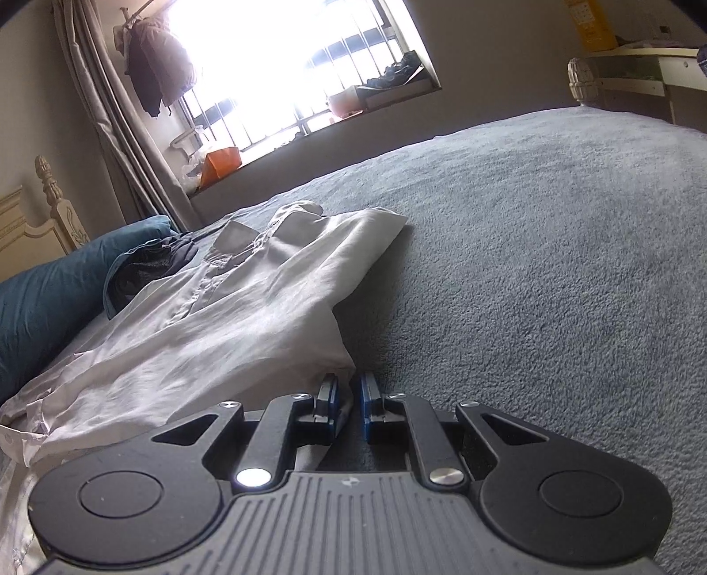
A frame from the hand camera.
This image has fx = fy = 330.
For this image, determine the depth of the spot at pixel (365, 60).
172.9 centimetres

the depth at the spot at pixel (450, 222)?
26.5 centimetres

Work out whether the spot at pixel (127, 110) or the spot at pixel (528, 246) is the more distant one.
the spot at pixel (127, 110)

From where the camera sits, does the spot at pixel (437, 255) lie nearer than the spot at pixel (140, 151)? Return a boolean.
true

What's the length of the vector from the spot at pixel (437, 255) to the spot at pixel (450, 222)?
5.6 centimetres

